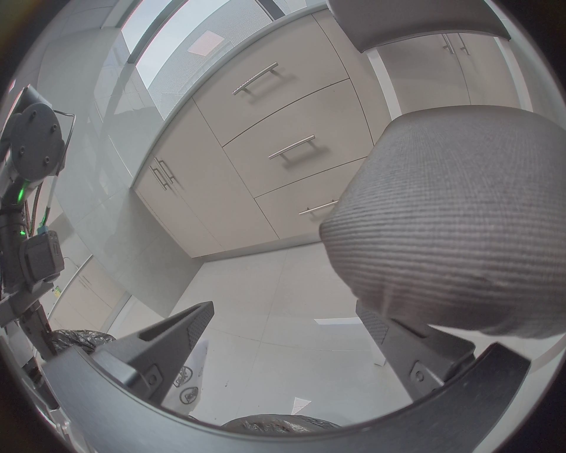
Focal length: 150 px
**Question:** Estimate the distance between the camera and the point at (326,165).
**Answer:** 44.5 cm

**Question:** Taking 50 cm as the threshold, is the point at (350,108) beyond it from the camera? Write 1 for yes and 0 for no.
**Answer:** 0

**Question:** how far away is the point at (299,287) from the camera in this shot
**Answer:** 57.0 cm

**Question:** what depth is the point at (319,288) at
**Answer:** 52.6 cm

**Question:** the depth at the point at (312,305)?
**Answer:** 48.0 cm

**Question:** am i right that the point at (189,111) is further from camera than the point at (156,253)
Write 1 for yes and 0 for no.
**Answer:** 0

